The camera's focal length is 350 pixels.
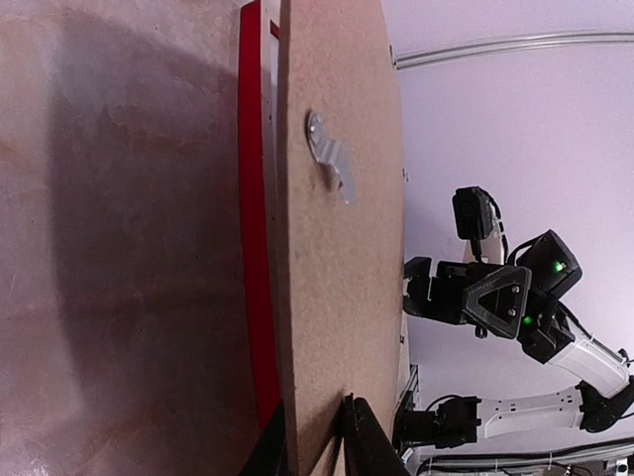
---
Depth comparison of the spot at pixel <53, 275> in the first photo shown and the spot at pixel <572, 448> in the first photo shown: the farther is the spot at pixel <572, 448> in the first photo shown.
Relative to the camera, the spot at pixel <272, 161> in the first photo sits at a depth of 24.3 cm.
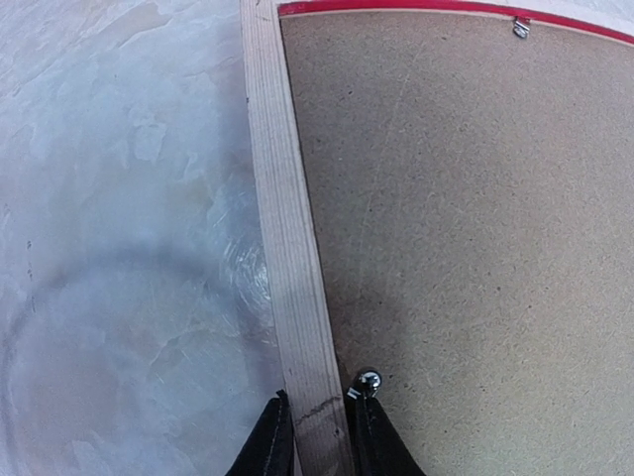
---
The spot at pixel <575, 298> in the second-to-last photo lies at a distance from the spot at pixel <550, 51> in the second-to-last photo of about 58.5 cm.
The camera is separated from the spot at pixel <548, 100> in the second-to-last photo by 64.0 cm.
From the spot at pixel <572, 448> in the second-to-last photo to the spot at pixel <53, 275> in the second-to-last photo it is 103.7 cm.
